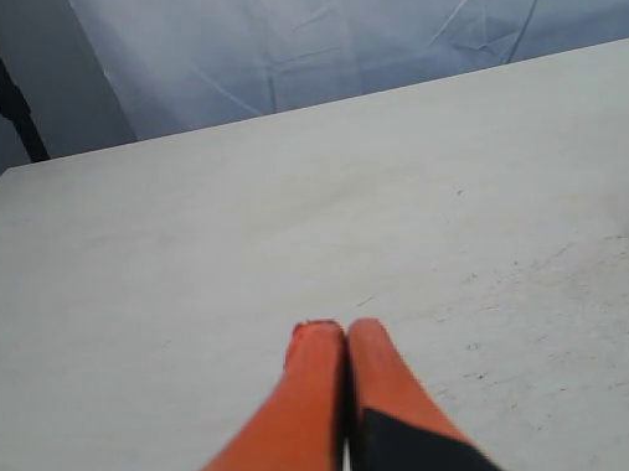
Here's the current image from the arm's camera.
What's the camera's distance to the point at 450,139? 56.9 centimetres
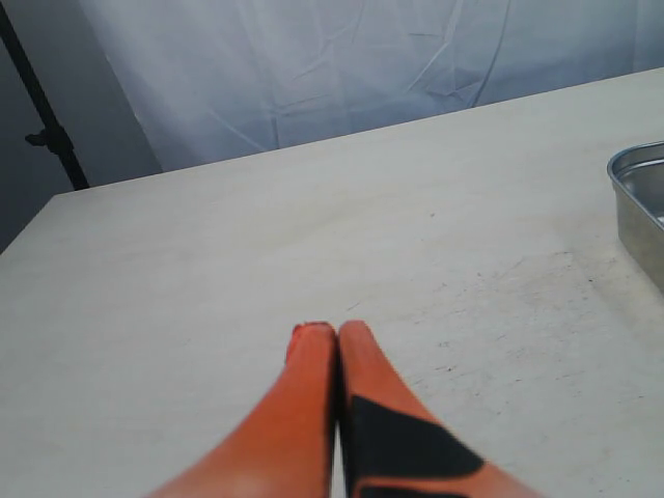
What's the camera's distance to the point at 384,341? 37.4 centimetres
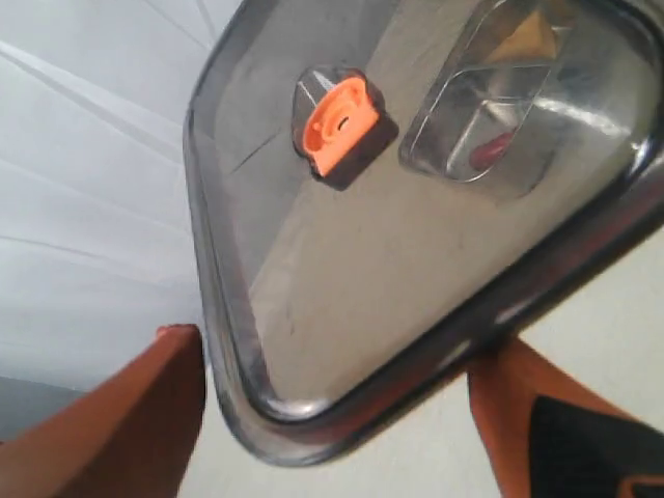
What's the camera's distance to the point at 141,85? 75.7 centimetres
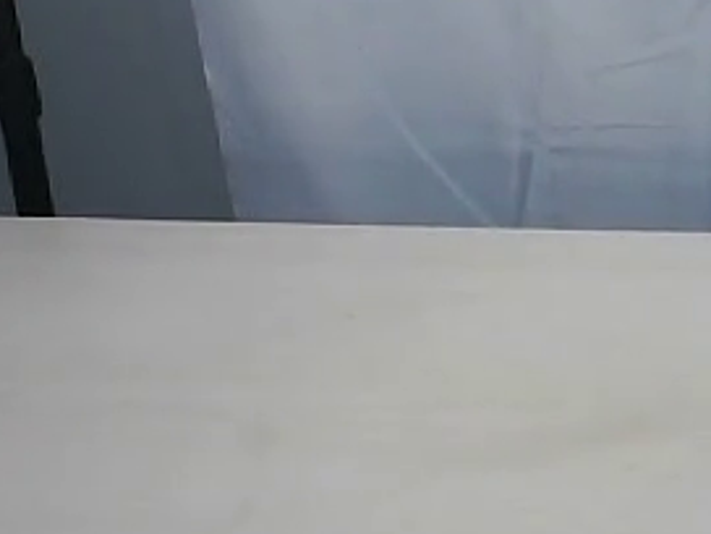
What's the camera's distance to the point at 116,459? 54.8 centimetres
